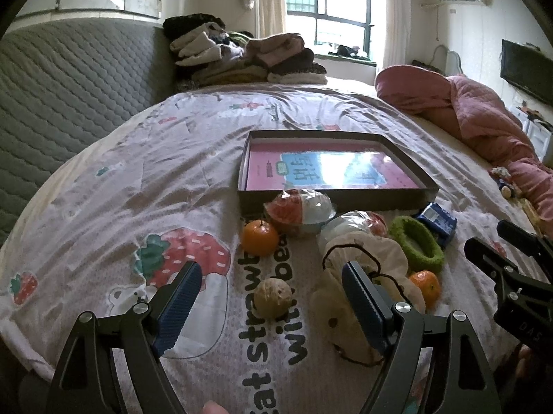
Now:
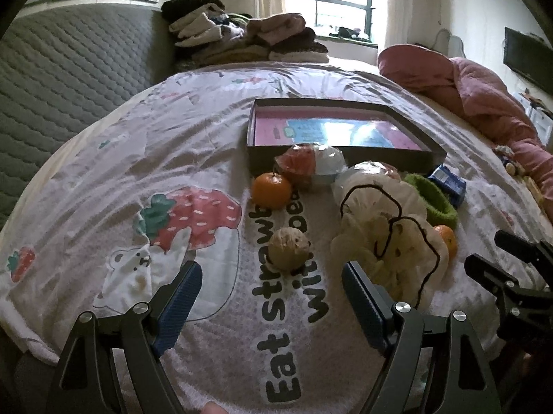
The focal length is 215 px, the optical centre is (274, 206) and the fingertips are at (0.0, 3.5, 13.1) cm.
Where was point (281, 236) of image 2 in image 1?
[266, 287]
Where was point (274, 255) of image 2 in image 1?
[259, 304]
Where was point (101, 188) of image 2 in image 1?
[99, 222]
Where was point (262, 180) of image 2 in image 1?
[250, 230]
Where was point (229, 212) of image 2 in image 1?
[219, 258]
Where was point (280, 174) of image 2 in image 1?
[268, 222]
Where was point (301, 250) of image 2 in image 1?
[284, 301]
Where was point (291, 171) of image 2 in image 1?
[278, 220]
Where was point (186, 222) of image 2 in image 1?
[179, 266]
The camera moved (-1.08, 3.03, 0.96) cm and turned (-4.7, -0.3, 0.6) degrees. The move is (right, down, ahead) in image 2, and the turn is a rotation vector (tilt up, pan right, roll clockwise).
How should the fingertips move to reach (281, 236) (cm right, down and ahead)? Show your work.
Same point in image 1: (266, 287)
Lens distortion: too large to triangulate
Depth by eye ≈ 16.4 cm
Right of the camera = (x - centre x) · depth / focal length = (281 - 274) · 16.4 / 215 = 0.5 cm
Down from the camera = (y - centre y) · depth / focal length = (236 - 206) · 16.4 / 215 = 2.3 cm
From the fingertips = (right, down, depth) - fingertips = (0.5, 2.3, 16.4) - (0.0, 3.5, 13.1) = (0.5, -1.2, 3.3) cm
If I closed now, would that point be between the fingertips? no
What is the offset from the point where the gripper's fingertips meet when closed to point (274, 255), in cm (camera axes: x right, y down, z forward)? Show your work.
Same point in image 1: (259, 304)
Lens distortion: too large to triangulate
Depth by eye ≈ 16.0 cm
Right of the camera = (x - centre x) · depth / focal length = (274 - 274) · 16.0 / 215 = 0.0 cm
Down from the camera = (y - centre y) · depth / focal length = (255 - 206) · 16.0 / 215 = 3.6 cm
From the fingertips = (right, down, depth) - fingertips = (0.0, 3.6, 16.0) - (0.0, 3.5, 13.1) = (0.0, 0.1, 2.9) cm
If I closed now, would that point be between the fingertips? no
